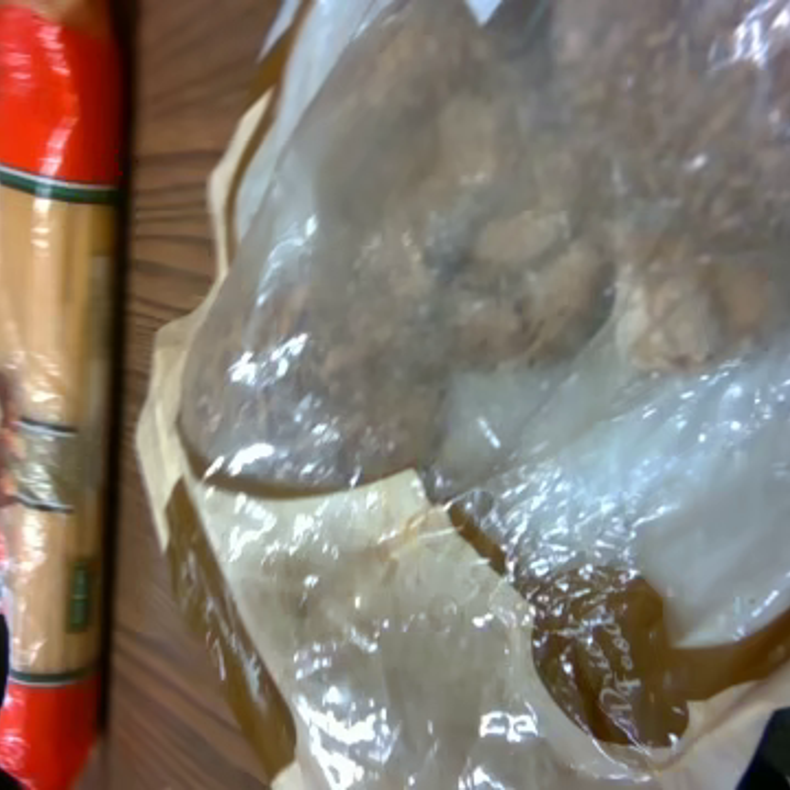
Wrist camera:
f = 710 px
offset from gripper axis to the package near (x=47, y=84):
left 81 millimetres and up 67 millimetres
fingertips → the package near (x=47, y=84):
173 millimetres
